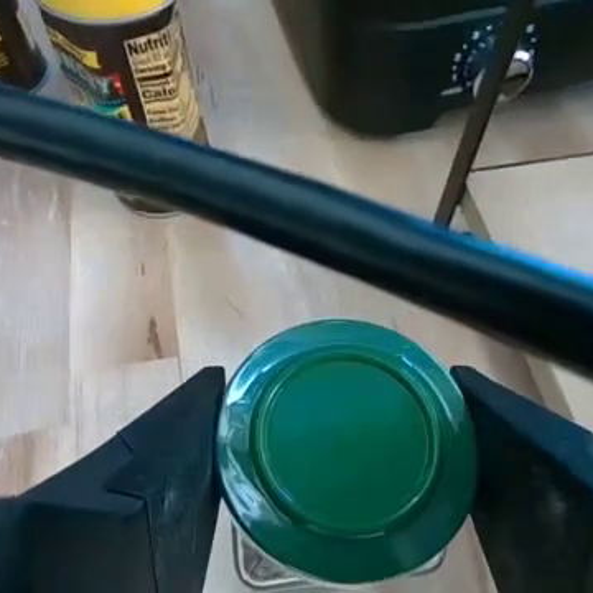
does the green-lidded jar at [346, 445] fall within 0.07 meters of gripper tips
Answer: Yep.
